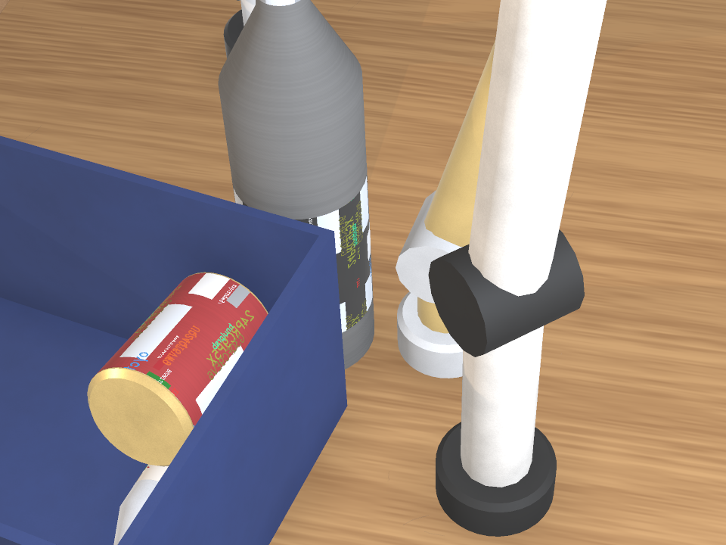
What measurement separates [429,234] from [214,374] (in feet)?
0.565

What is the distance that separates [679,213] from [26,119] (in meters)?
0.560

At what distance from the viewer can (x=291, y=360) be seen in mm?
806

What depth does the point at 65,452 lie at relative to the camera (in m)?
0.914

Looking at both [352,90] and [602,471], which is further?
[602,471]

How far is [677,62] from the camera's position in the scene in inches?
46.83

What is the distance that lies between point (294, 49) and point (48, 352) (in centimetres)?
33.4

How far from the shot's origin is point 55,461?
0.909m

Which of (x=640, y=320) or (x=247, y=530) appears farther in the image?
(x=640, y=320)

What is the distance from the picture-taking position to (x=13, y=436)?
3.037 feet

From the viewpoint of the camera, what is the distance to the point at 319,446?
2.963 feet

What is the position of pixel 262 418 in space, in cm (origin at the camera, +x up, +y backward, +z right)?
(-8.6, -78.8, -5.9)

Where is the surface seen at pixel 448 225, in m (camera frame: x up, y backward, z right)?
(0.030, -0.857, 0.055)

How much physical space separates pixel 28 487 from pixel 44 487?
1.1 cm

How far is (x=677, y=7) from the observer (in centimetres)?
124.7

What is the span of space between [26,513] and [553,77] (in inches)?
19.16

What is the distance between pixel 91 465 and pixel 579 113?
45.0 centimetres

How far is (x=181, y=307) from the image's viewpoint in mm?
824

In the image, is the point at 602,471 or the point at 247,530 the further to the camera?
the point at 602,471

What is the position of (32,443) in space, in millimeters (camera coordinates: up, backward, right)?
(-117, -920, -226)

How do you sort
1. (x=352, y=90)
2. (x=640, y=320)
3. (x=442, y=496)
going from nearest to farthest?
(x=352, y=90) < (x=442, y=496) < (x=640, y=320)

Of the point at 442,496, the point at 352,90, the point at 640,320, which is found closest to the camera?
the point at 352,90

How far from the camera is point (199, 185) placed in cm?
110.1
